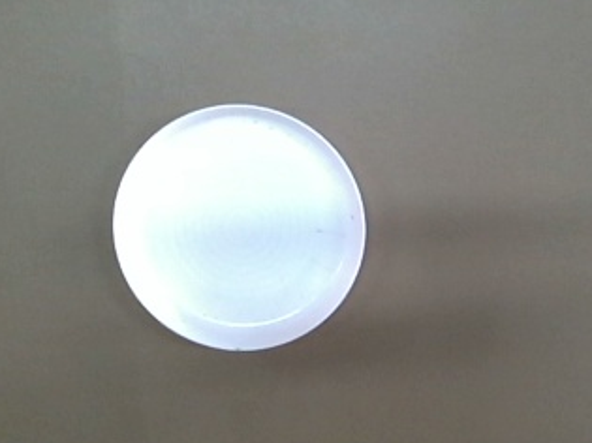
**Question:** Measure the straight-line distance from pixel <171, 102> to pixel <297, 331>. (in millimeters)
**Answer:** ~195 mm

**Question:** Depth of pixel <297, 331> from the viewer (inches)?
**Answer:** ~21.9 in

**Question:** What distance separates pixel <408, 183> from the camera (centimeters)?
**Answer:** ~54.8 cm

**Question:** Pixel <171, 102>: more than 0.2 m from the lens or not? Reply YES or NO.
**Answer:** YES

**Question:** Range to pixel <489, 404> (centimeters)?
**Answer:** ~57.7 cm

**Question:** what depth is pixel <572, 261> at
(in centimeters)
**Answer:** ~55.5 cm

